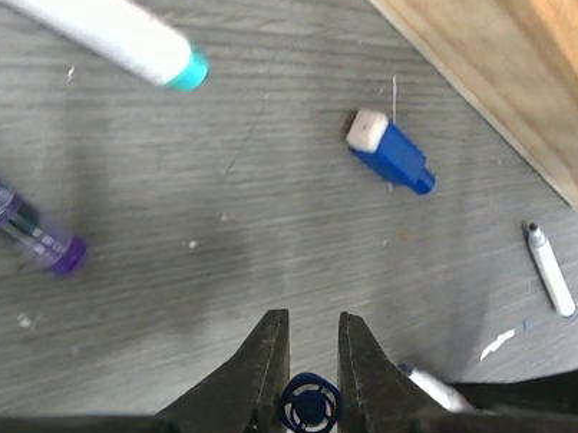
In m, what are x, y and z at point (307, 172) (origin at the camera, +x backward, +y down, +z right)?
(-0.173, -0.013, 0.006)

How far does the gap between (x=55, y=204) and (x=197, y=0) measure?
5.9 centimetres

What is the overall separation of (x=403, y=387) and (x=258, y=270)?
84mm

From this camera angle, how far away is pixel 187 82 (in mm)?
132

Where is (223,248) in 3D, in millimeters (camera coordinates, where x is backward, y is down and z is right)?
(-159, 9, -18)

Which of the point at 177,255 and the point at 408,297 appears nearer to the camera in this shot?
the point at 177,255

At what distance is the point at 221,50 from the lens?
5.76 inches

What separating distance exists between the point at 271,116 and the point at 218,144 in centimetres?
1.9

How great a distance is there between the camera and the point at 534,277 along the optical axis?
0.29 meters

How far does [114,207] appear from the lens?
136 mm

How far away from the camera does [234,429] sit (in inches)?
2.80

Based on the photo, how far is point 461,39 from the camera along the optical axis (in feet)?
0.57

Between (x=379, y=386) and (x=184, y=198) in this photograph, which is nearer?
(x=379, y=386)

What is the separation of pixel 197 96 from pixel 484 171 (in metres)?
0.14

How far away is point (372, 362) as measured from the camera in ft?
0.34

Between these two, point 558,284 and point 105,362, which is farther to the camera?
point 558,284

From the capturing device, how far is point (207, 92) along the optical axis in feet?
0.48
